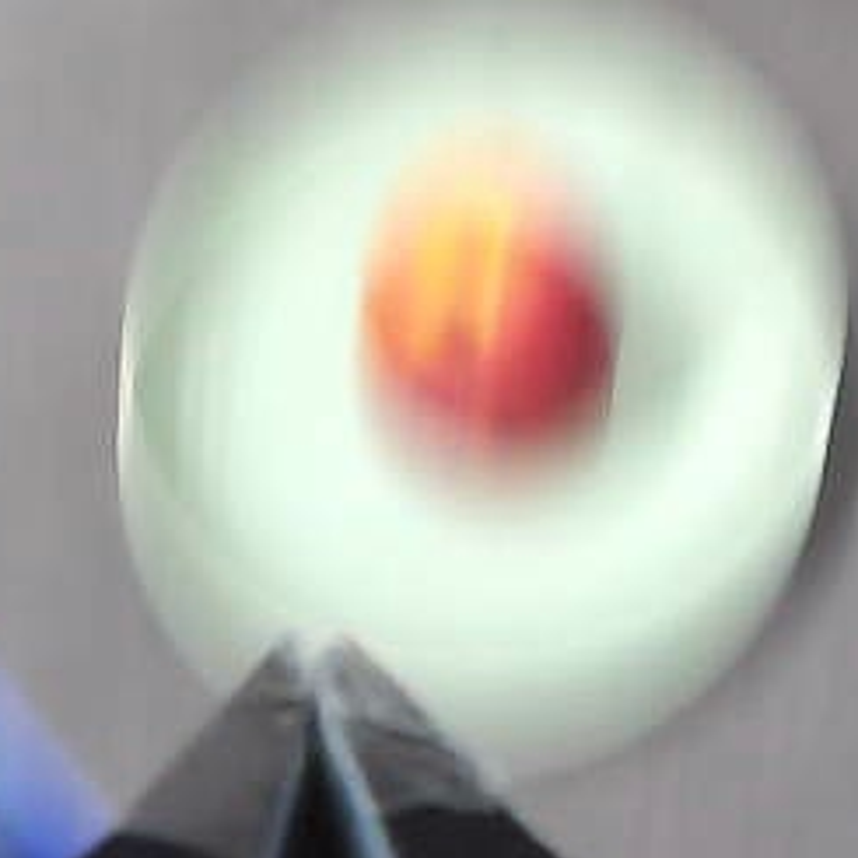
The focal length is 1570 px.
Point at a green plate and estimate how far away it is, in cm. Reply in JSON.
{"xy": [555, 600], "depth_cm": 42.7}
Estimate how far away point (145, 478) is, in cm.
46.9
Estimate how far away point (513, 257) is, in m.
0.399
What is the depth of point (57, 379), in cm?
49.0
